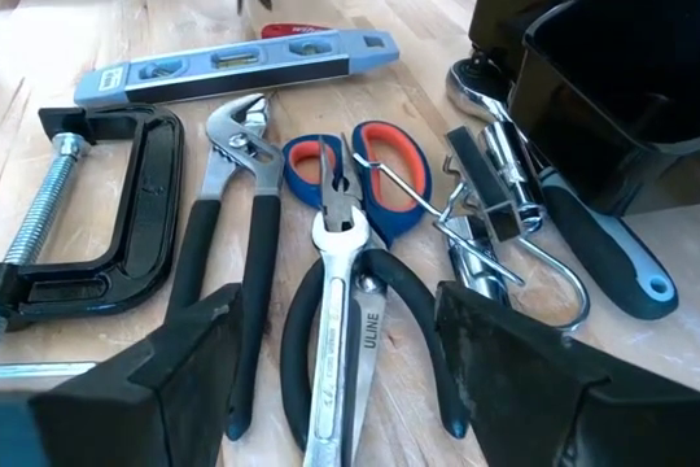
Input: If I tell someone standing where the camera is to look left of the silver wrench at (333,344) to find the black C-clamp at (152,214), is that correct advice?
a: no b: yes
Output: b
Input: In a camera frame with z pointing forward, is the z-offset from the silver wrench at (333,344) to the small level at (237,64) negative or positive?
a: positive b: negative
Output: a
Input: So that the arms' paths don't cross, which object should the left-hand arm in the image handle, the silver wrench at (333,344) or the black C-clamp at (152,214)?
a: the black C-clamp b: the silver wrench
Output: a
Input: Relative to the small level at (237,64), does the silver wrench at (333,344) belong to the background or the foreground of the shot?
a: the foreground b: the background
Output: a
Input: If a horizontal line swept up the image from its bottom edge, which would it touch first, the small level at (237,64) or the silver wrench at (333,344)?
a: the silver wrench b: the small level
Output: a
